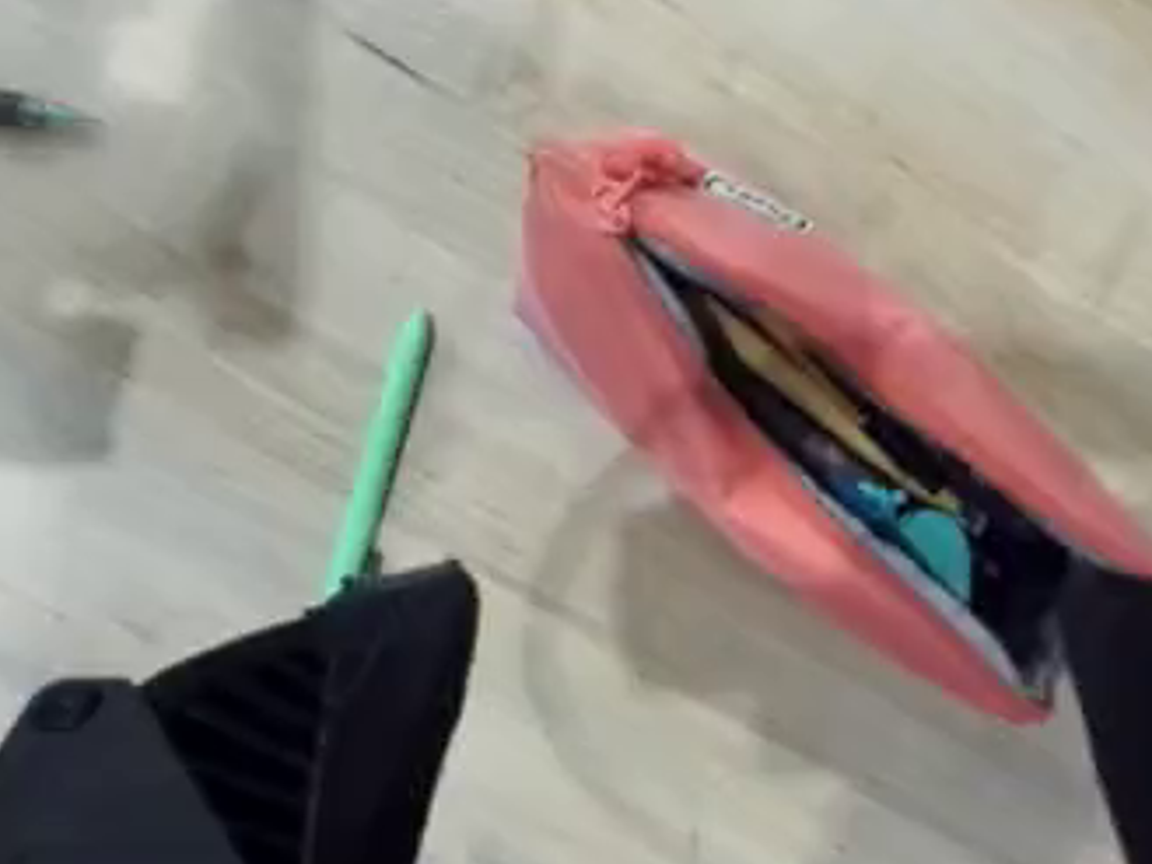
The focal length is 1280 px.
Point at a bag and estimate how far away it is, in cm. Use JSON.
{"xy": [810, 411], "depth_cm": 40.7}
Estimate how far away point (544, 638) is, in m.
0.44
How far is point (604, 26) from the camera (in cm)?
42.5
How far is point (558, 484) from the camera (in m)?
0.44
